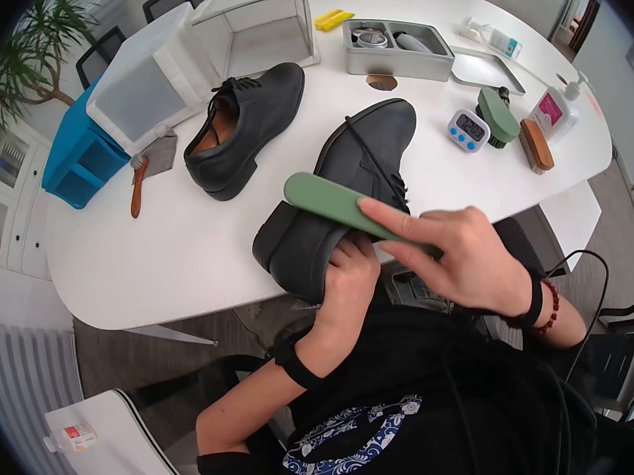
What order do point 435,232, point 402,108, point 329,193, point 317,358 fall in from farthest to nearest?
1. point 402,108
2. point 317,358
3. point 329,193
4. point 435,232

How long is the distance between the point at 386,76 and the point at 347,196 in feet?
1.186

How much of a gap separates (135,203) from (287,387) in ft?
1.400

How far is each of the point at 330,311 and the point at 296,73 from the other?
15.94 inches

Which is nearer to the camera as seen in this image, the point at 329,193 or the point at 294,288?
the point at 329,193

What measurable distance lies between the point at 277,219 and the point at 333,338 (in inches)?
5.48

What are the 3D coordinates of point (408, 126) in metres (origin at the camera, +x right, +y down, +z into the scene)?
(0.124, -0.151, 0.290)

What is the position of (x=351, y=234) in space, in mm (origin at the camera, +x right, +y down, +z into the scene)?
(42, -4, 293)

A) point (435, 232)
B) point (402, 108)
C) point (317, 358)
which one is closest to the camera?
point (435, 232)

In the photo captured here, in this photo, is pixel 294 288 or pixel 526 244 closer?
pixel 294 288

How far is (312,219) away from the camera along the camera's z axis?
0.244 metres

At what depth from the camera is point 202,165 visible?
283 millimetres

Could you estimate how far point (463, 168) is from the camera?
32.6 cm

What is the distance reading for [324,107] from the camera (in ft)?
1.246

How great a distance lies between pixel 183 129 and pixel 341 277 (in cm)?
45.1

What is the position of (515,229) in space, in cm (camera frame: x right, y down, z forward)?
(31.9, -1.4, 29.4)

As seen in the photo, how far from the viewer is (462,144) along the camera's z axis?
1.070 ft

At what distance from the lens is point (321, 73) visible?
1.369 feet

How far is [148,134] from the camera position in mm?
395

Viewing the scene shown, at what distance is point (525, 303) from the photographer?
0.156 m

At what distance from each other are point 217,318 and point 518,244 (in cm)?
111.1

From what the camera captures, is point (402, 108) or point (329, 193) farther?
point (402, 108)

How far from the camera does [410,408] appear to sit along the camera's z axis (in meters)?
0.202
